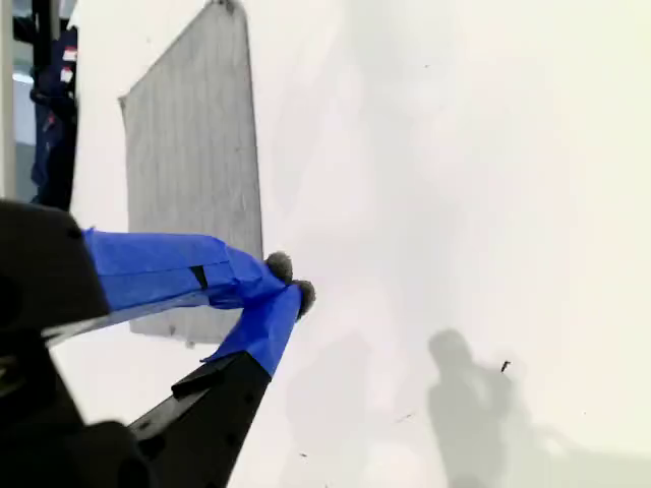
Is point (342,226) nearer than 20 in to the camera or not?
Yes.

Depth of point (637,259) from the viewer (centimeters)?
Approx. 16.0 cm.

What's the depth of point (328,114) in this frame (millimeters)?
Approx. 281 mm.

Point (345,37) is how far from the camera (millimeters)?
Approx. 269 mm.

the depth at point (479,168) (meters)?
Approx. 0.206 m.

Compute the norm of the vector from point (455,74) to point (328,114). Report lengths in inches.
Approx. 3.5 in.

